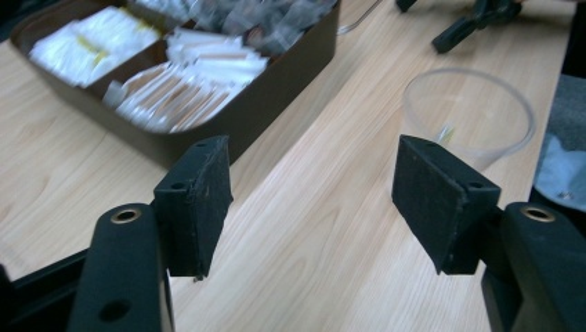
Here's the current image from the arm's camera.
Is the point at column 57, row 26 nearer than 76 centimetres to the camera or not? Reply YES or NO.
YES
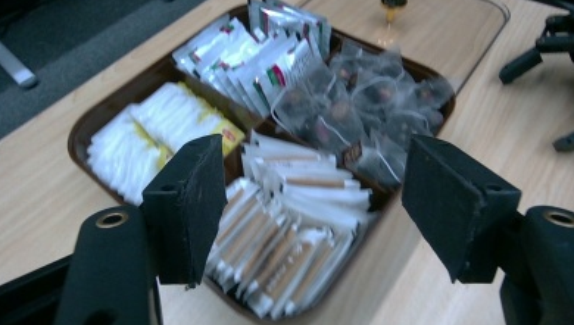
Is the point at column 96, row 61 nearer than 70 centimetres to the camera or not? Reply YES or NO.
NO
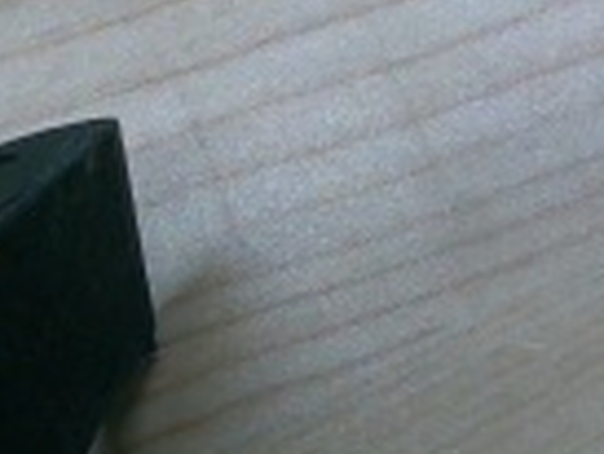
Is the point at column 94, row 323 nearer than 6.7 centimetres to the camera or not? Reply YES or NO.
NO
